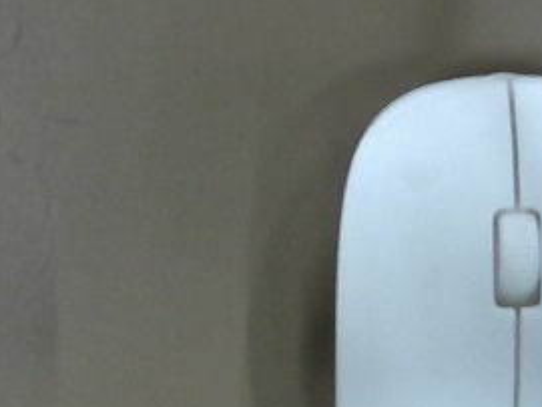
What's the depth of the spot at 269,335 in this frame? No need to be exact.
=> 18 centimeters
Depth estimate for the spot at 69,259, please. No need to be exact.
=> 17 centimeters
Next, the distance between the spot at 269,335 and the spot at 115,221. No need to be exact.
=> 4 centimeters
Report the depth value at the spot at 115,221. No need to be exact.
=> 17 centimeters
